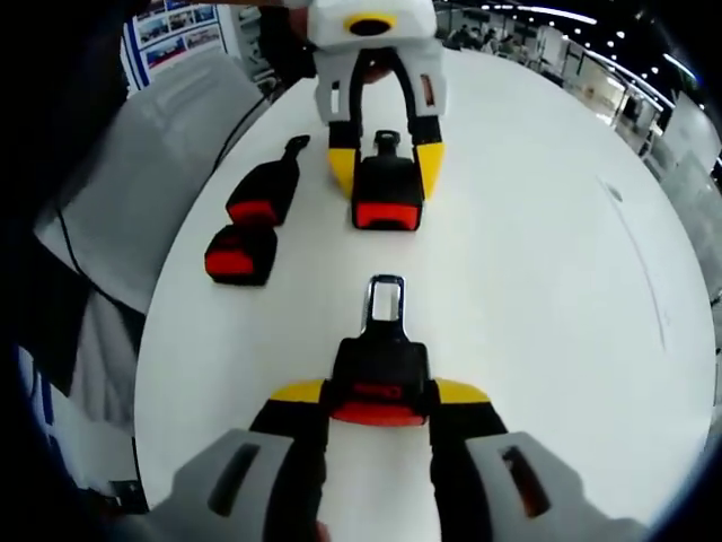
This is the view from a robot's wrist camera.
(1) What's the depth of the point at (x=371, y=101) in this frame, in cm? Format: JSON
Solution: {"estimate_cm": 31.8}
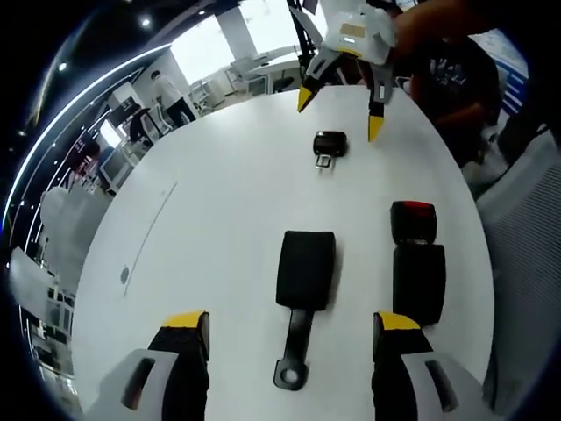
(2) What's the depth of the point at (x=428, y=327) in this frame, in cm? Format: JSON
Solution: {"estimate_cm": 12.2}
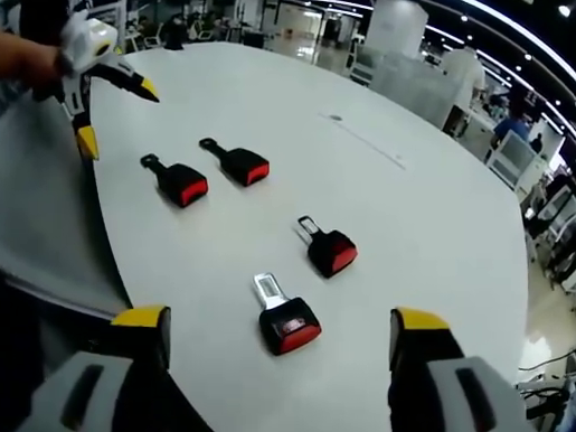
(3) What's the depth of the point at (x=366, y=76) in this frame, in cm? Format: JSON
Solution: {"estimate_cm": 246.5}
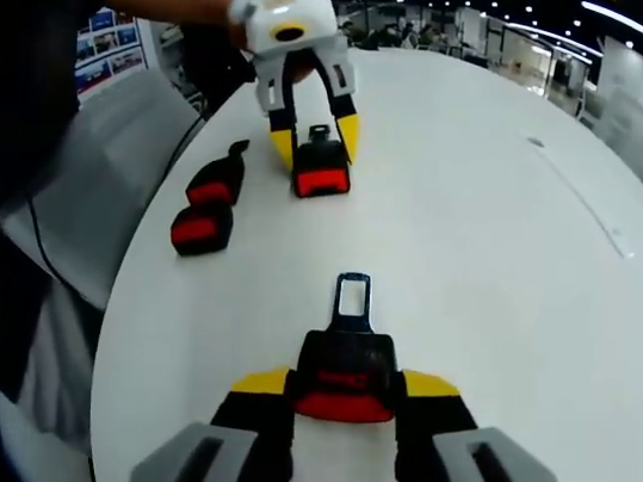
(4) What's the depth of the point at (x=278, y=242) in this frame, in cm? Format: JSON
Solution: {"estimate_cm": 19.8}
